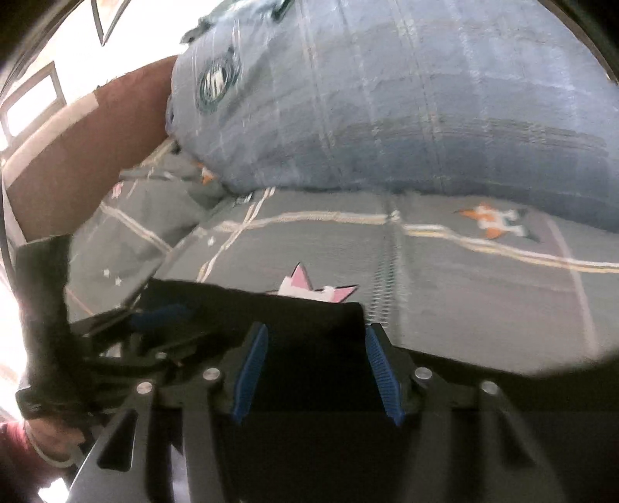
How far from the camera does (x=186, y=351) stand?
0.143 meters

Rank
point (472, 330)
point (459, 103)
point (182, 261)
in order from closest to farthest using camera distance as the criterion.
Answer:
1. point (472, 330)
2. point (459, 103)
3. point (182, 261)

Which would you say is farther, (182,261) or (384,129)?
(182,261)

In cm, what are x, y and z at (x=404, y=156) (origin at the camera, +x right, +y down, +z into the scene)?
(12.7, -15.0, 29.0)

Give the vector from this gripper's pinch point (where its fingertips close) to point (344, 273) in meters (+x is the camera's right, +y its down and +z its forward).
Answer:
(0.027, -0.027, 0.082)

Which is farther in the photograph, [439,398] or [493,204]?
[493,204]

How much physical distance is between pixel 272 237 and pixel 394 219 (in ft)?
0.496

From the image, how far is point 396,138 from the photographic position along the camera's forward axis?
0.280 metres

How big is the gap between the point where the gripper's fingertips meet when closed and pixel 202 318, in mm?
106

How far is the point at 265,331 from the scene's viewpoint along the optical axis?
11.2 centimetres

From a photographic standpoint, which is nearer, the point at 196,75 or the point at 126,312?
the point at 126,312

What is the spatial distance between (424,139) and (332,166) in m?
0.150

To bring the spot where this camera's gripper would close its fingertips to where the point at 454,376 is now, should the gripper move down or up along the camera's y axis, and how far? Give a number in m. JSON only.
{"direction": "down", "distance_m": 0.027}

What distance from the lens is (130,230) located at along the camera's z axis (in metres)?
0.370

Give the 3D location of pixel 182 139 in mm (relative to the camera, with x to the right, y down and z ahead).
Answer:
(-338, -320, 483)

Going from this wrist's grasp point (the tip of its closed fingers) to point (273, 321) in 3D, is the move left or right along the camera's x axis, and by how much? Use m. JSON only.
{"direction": "left", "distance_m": 0.029}

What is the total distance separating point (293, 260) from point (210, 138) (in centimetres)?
38.9

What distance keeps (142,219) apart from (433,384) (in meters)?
0.526

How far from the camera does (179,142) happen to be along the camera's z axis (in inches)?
19.33

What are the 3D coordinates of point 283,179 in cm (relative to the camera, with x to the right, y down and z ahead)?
(-5.3, -15.1, 40.6)

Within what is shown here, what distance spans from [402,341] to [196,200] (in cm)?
48.7

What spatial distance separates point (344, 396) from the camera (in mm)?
122

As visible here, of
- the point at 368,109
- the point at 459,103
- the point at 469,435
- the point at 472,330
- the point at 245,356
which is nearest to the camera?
the point at 469,435

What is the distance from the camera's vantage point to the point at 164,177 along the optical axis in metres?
0.431

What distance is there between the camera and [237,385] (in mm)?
71

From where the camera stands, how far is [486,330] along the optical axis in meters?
0.128

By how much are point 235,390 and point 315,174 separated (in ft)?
1.185
